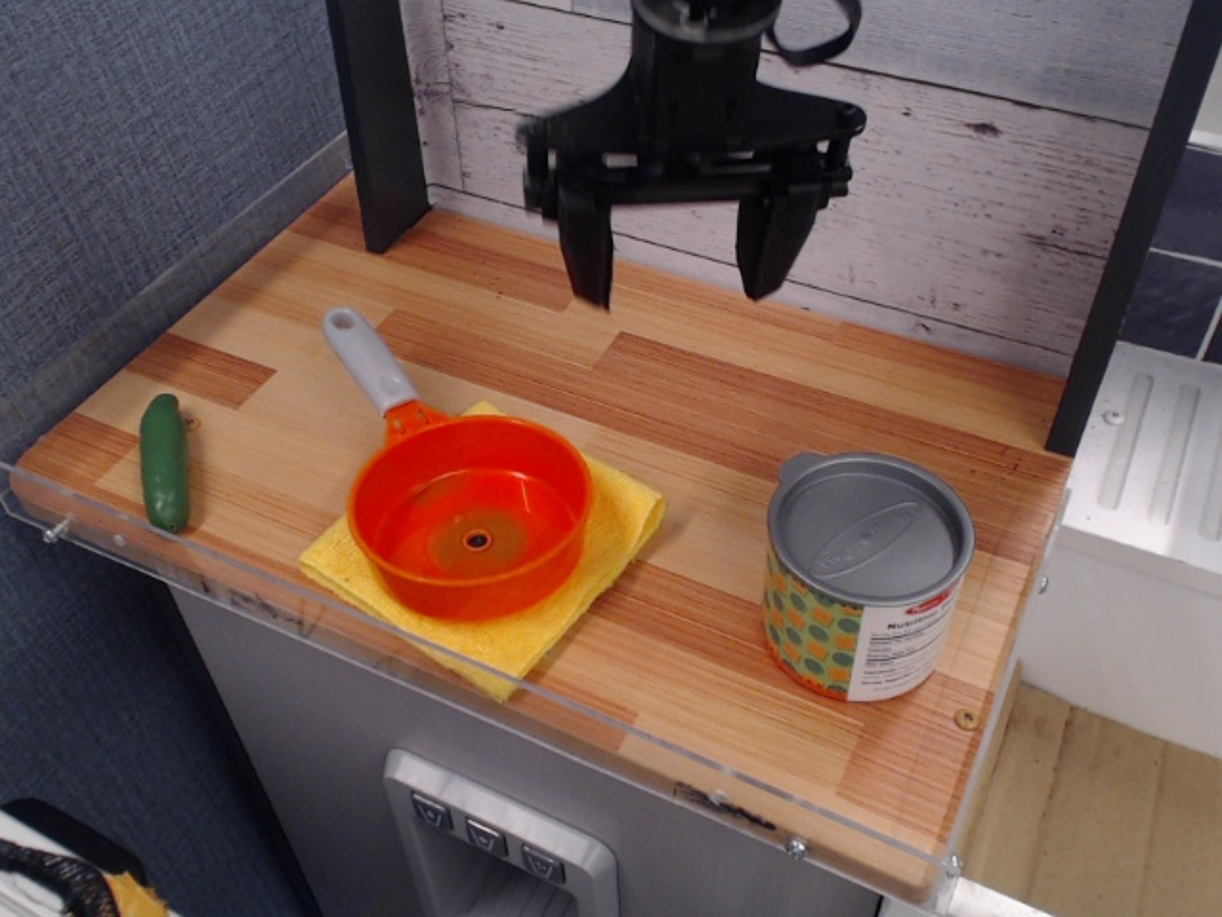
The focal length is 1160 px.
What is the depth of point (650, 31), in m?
0.30
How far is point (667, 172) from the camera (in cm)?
35.6
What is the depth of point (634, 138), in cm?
33.8
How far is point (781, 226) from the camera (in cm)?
36.3
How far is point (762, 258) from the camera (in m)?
0.39
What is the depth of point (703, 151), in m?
0.34
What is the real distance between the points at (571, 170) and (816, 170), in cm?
7.4
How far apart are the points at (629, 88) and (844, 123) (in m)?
0.07
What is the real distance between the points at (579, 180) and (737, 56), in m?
0.06
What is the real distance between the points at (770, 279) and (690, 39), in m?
0.11
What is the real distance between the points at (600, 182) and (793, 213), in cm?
6.0
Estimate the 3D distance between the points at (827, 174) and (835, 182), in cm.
1.2
